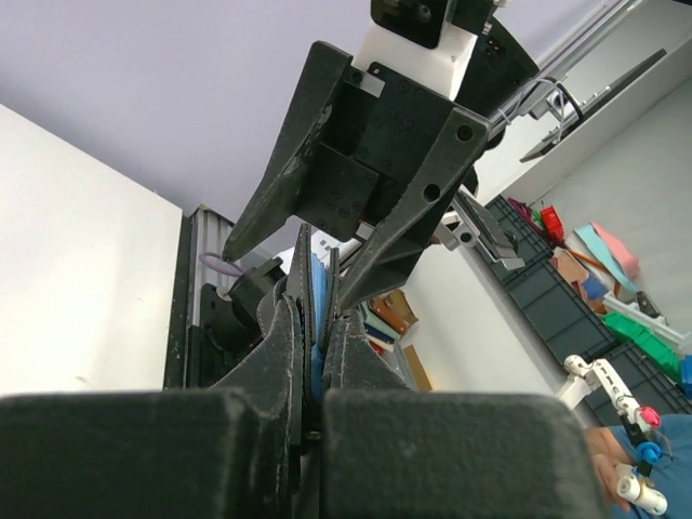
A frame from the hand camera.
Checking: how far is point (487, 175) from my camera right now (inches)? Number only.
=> 107.6
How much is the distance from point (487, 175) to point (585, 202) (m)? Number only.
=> 0.640
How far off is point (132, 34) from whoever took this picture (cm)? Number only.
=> 59.1
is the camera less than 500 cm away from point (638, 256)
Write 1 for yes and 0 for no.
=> 1
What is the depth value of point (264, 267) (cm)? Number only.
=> 53.7
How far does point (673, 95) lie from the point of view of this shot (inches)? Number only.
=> 102.7
